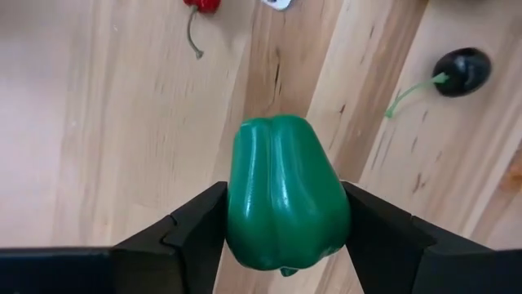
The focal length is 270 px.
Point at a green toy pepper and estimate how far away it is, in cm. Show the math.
Position in the image: (285, 163)
Edge pixels: (227, 195), (346, 195)
Apparent size = 346 - 227 = 119 px
True size ≈ 4.0 cm
Depth = focal length * true size / apparent size = 270 * 4.0 / 119 = 9.1 cm
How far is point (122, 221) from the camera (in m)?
0.164
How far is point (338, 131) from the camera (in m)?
0.156
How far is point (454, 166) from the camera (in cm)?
16.4
